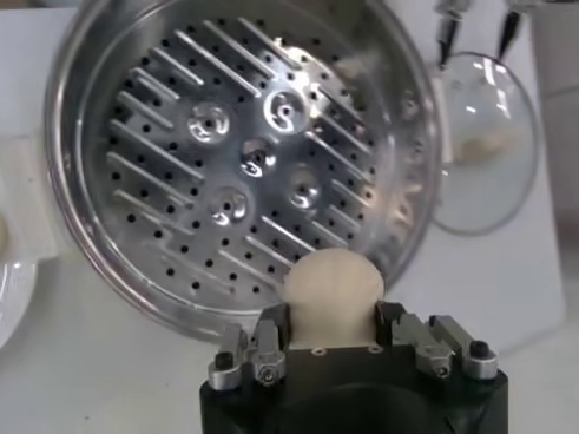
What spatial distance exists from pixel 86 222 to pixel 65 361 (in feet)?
0.931

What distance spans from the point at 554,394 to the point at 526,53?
0.527 m

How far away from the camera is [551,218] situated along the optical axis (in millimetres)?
653

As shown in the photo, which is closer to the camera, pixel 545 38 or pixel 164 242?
pixel 164 242

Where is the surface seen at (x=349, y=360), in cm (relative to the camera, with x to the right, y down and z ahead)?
(2.4, 5.7, 15.3)

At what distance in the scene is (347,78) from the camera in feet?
1.250

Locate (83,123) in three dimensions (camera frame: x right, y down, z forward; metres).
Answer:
(-0.150, -0.068, 0.293)

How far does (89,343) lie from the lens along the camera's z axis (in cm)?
46.6

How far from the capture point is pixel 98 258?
254 millimetres

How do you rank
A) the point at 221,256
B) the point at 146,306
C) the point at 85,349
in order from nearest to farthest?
the point at 146,306, the point at 221,256, the point at 85,349

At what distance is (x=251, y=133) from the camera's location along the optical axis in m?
0.353

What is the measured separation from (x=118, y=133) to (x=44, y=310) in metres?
0.255

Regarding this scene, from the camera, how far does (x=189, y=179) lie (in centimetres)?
33.8

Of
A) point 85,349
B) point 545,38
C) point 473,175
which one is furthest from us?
point 545,38

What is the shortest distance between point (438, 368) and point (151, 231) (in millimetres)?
261

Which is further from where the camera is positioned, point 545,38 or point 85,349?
point 545,38

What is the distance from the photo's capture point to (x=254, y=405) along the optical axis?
0.432 ft

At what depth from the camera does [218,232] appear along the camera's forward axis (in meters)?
0.348

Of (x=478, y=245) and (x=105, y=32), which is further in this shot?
(x=478, y=245)

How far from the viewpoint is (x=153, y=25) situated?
31.9cm

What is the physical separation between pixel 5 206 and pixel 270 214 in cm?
28.1

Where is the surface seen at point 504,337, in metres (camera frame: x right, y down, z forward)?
(0.369, 0.207, 0.637)

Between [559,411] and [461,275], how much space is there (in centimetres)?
21.8
